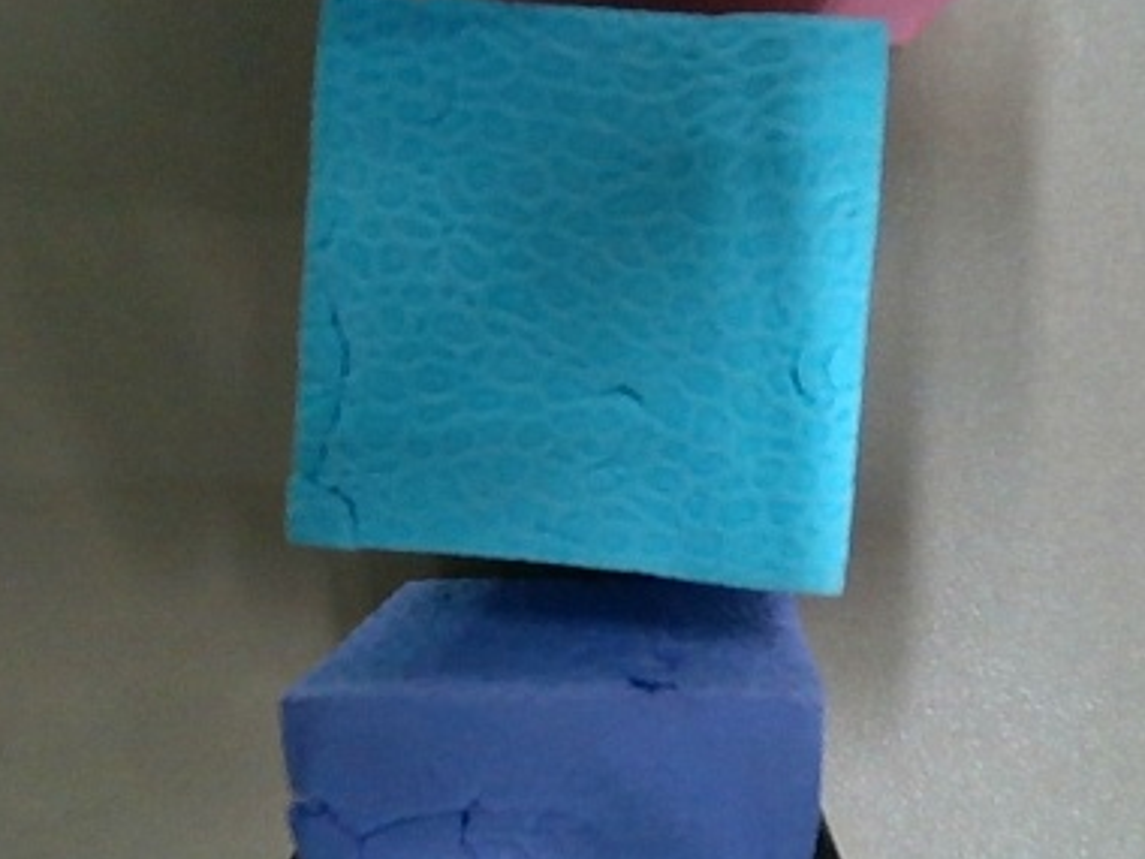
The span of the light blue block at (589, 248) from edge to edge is 5.7 centimeters.
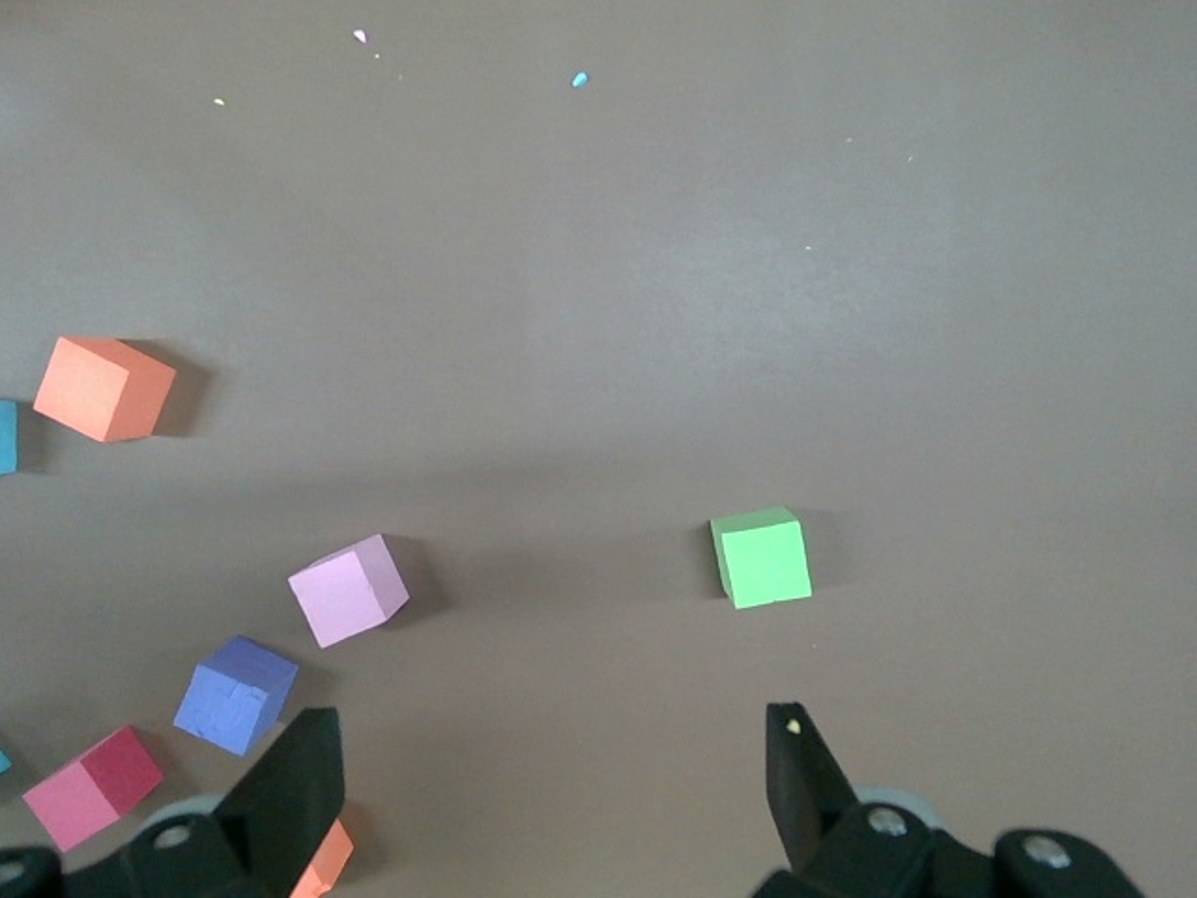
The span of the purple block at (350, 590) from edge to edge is 7.4 centimeters.
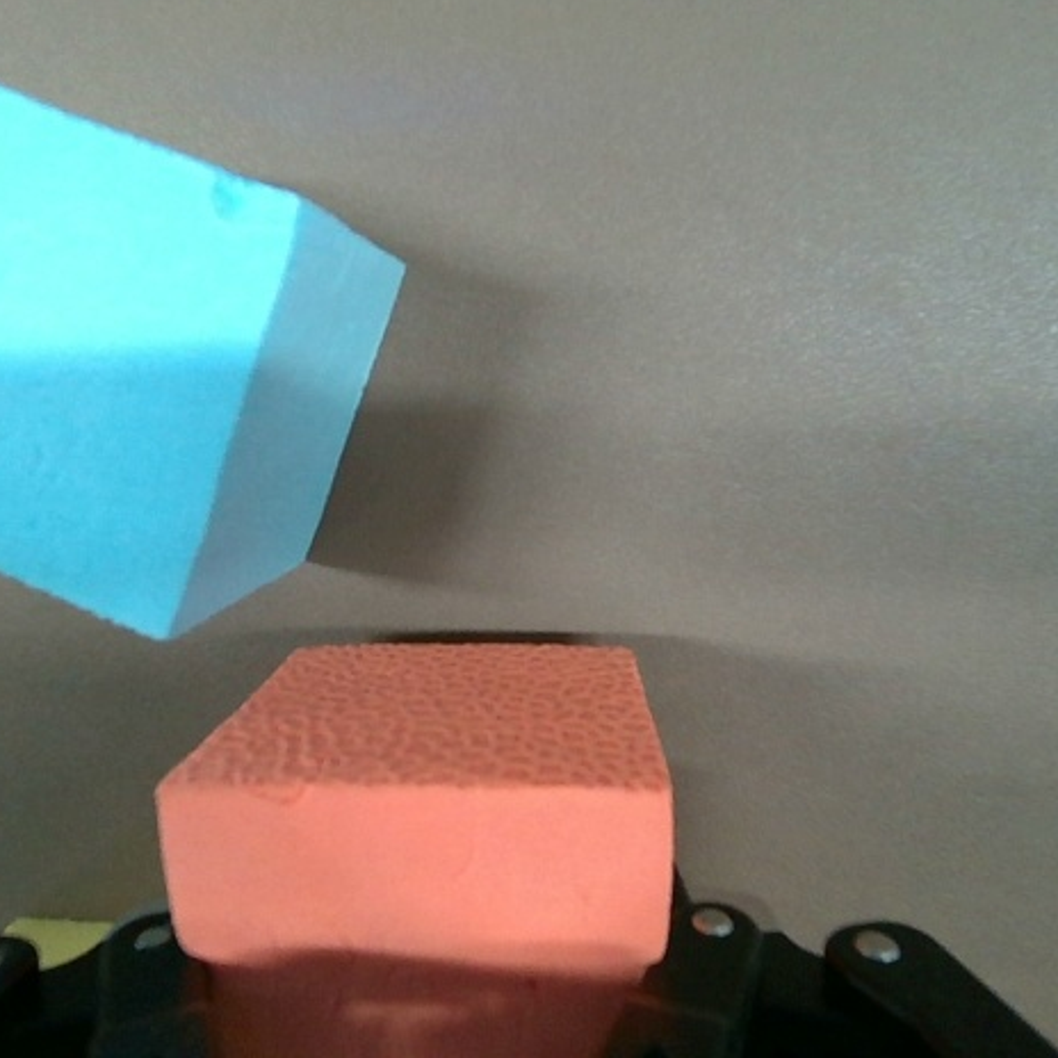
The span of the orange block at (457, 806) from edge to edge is 5.8 centimeters.
